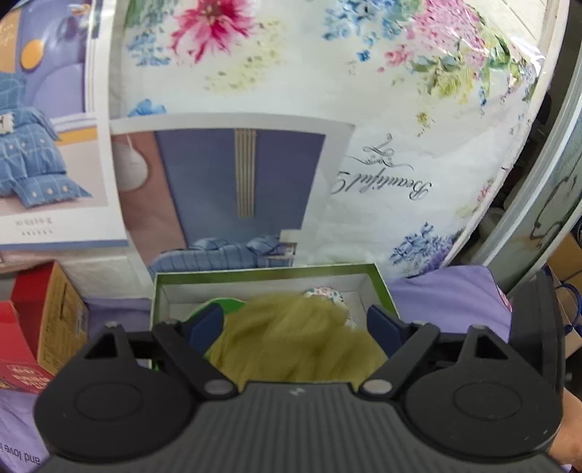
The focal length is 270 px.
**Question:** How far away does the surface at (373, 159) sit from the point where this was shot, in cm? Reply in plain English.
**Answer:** 25.5 centimeters from the camera.

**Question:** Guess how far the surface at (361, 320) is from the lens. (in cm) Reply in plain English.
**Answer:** About 35.7 centimeters from the camera.

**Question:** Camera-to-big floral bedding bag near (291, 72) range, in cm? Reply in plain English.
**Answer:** Approximately 17.2 centimeters.

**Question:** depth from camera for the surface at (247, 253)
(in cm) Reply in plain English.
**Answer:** 29.0 centimeters, roughly.

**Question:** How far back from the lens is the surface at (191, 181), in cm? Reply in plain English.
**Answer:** It's roughly 19.7 centimeters from the lens.

